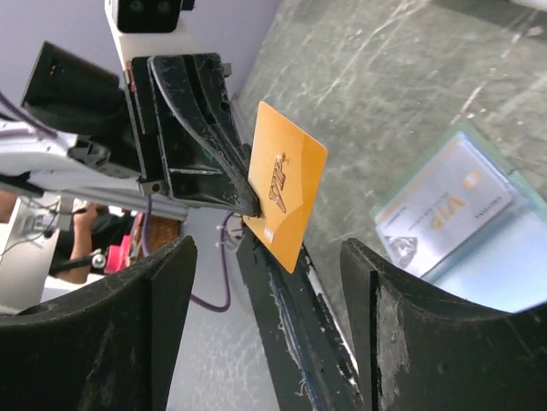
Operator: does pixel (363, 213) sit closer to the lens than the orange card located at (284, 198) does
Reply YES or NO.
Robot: NO.
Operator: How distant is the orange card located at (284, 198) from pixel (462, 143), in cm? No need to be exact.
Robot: Straight line: 13 cm.
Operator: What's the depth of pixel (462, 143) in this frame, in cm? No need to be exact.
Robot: I'd say 23 cm.
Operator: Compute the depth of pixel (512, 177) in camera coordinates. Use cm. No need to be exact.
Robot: Roughly 21 cm from the viewpoint.
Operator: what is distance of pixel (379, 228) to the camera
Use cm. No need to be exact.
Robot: Around 28 cm.
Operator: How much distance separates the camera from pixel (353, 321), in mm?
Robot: 125 mm from the camera.
